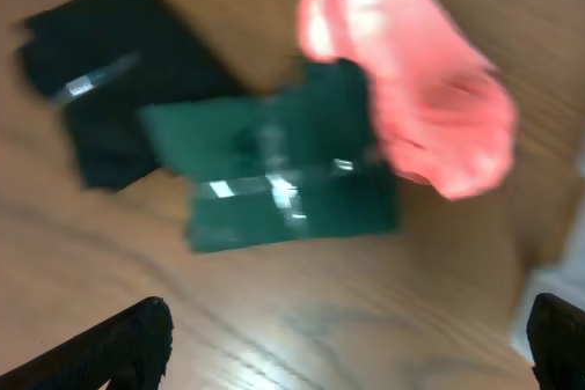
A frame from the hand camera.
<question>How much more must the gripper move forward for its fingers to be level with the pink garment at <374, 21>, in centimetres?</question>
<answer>About 26.7 centimetres.</answer>
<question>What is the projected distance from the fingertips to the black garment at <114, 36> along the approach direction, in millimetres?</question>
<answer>Looks like 273 millimetres.</answer>
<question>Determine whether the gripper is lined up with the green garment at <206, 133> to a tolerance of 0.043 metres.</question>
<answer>nope</answer>
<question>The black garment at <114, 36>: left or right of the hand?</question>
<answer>Left.</answer>
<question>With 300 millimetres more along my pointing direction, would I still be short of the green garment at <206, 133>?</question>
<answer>nope</answer>
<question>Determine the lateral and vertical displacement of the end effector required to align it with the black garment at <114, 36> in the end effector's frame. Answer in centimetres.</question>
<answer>It's 19.6 centimetres to the left and 4.4 centimetres up in the gripper's frame.</answer>
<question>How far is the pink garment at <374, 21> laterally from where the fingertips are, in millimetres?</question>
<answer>27 millimetres to the right, approximately.</answer>
